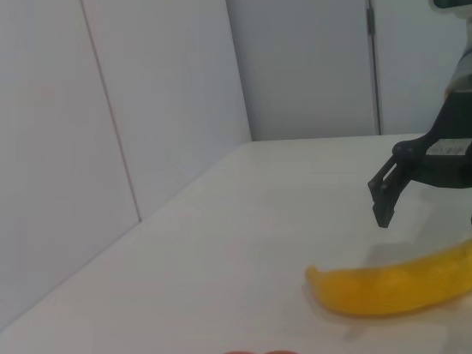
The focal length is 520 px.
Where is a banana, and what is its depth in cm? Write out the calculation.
Pixel: (415, 285)
Edge pixels: (410, 261), (419, 309)
Apparent span = √((419 − 410)² + (309 − 261)²) = 49 px
True span ≈ 3.8 cm
Depth = focal length × true span ÷ apparent span = 520 × 3.8 ÷ 49 = 40.3 cm
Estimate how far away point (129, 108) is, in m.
0.657
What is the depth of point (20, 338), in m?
0.469
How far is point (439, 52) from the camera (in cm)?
81.2
